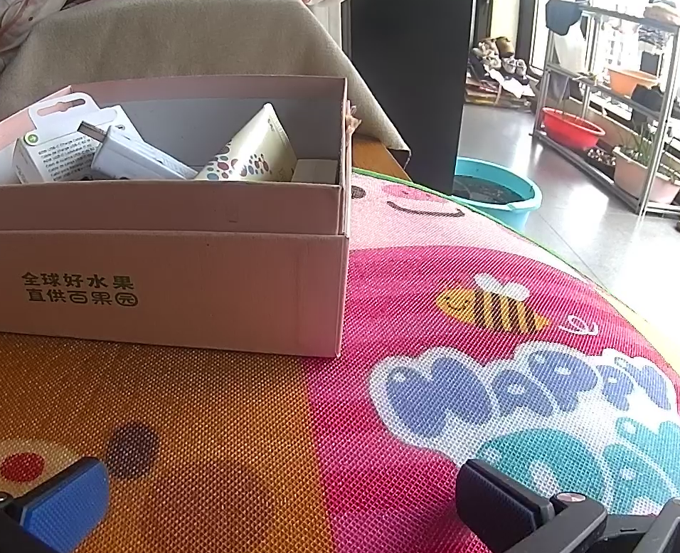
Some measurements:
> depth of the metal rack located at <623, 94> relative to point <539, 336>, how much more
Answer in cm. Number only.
168.9
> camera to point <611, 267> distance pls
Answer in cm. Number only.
146.0
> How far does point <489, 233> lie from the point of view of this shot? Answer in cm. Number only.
30.2
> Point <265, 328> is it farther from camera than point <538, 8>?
No.
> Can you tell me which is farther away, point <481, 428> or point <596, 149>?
point <596, 149>
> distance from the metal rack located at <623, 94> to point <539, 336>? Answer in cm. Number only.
217.5
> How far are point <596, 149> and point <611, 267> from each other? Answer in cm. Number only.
103.3
